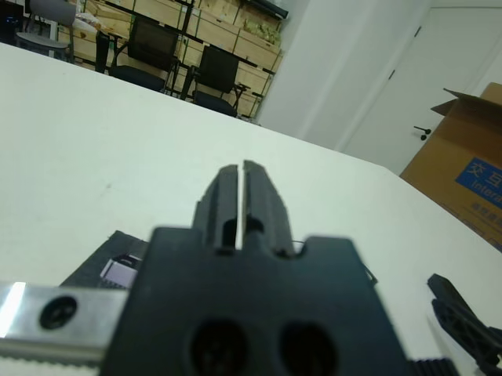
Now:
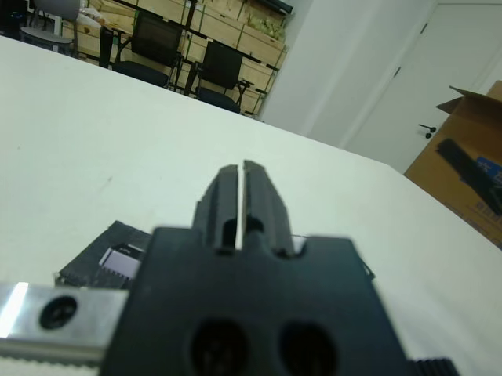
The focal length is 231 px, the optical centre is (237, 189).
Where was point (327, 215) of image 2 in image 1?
[326, 219]
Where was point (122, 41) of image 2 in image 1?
[119, 46]
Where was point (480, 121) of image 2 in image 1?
[474, 123]
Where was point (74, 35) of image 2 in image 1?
[70, 40]
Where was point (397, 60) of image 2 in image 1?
[391, 63]
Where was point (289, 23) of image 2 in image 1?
[284, 28]
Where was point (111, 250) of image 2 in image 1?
[112, 261]
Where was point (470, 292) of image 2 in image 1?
[469, 294]
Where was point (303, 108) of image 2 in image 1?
[299, 111]
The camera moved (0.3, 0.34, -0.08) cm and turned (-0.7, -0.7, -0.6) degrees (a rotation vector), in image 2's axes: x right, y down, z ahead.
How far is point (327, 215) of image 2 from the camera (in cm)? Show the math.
Match in image 1: (326, 219)
Lens distortion: small
Without the rotation = (326, 219) rotated by (0.7, 0.7, 0.6) degrees = (329, 217)
Disparity in x = 329 - 327 = 2 px, too small to triangulate
Depth ≈ 35.9 cm
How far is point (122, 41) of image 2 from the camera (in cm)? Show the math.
Match in image 1: (119, 46)
Lens distortion: small
Without the rotation = (119, 46) rotated by (0.7, 0.7, 0.6) degrees = (123, 42)
Disparity in x = 123 - 122 = 1 px, too small to triangulate
Depth ≈ 238.9 cm
